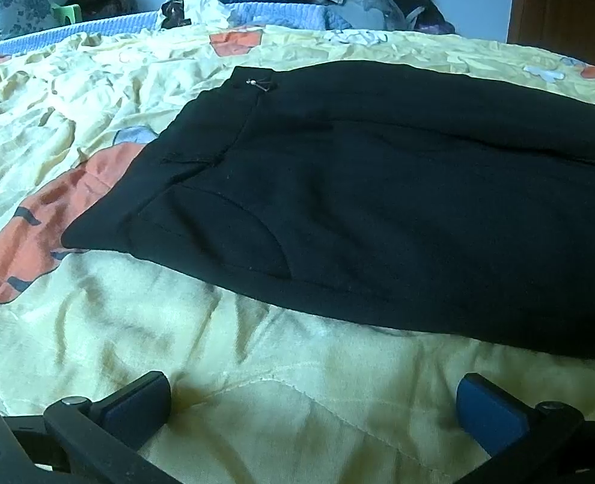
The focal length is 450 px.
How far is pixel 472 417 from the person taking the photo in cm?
11.9

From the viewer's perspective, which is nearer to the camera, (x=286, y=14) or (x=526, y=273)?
(x=526, y=273)

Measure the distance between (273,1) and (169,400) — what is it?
1.88m

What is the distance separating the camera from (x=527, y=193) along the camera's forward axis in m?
0.24

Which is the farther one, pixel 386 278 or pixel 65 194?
pixel 65 194

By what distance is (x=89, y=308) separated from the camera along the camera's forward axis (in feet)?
0.59

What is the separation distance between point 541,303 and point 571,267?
0.120 ft

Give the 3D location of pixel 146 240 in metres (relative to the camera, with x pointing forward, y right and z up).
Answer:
(0.211, -0.074, 0.002)

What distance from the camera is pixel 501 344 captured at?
15.6 cm

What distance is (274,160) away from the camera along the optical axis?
0.885 ft

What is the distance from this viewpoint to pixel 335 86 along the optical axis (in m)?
0.37

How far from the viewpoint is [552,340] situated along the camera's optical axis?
15.1cm

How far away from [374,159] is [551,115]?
5.66 inches

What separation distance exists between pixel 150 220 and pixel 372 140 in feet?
0.51

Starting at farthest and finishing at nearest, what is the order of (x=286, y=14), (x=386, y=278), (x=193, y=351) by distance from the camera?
(x=286, y=14), (x=386, y=278), (x=193, y=351)

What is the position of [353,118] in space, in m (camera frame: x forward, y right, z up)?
(0.322, 0.040, 0.092)

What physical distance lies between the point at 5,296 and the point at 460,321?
0.21m

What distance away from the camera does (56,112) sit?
420 mm

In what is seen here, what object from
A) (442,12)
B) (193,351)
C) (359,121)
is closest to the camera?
(193,351)

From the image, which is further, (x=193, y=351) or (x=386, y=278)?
(x=386, y=278)

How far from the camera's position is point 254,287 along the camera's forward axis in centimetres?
18.4

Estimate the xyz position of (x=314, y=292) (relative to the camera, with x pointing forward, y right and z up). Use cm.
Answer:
(18.0, 0.7, -2.0)

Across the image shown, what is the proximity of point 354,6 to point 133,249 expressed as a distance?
1993 mm
